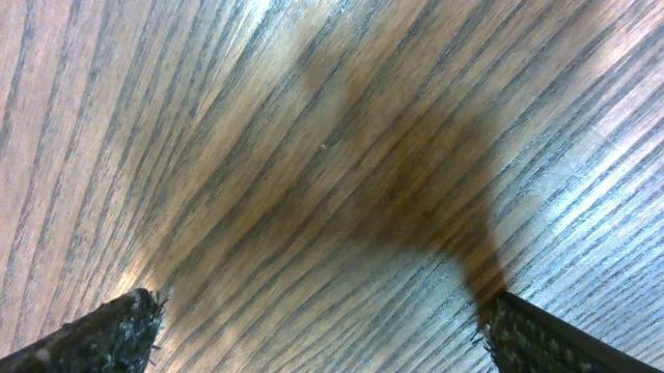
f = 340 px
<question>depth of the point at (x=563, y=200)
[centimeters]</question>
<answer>Around 8.2 centimeters.</answer>
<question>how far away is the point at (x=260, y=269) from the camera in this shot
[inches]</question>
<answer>Around 4.0 inches.</answer>
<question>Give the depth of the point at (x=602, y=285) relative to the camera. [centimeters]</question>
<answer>Around 9.0 centimeters.</answer>
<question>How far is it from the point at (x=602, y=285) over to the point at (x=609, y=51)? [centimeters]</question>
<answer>Around 6.1 centimeters.</answer>
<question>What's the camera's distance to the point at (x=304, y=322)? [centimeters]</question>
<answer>Around 10.6 centimeters.</answer>
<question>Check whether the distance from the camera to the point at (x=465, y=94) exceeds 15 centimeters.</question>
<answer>Nope.</answer>
